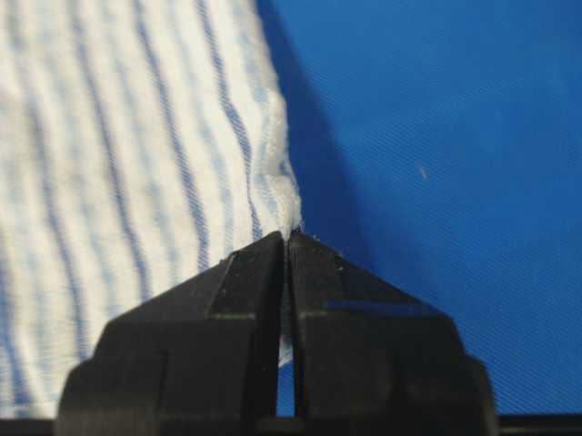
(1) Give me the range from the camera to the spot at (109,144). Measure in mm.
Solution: That's 191 millimetres.
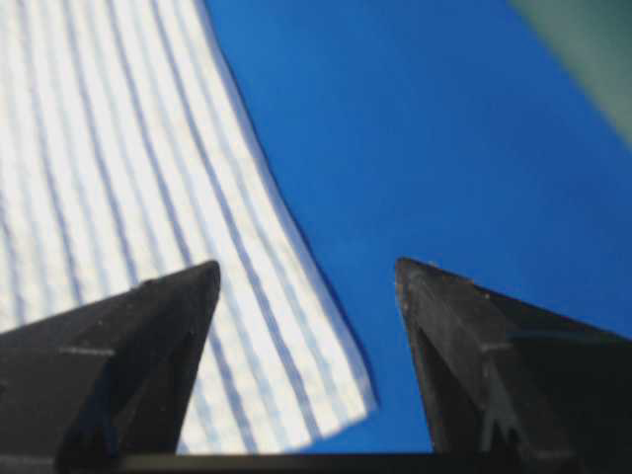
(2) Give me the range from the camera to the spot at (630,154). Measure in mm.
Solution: That's 341 millimetres.
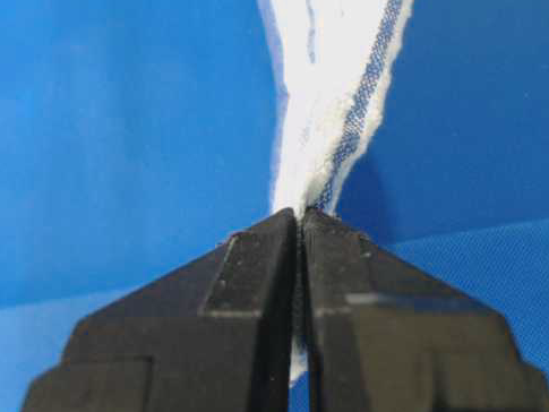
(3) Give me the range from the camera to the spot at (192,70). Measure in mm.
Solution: That's 356 millimetres.
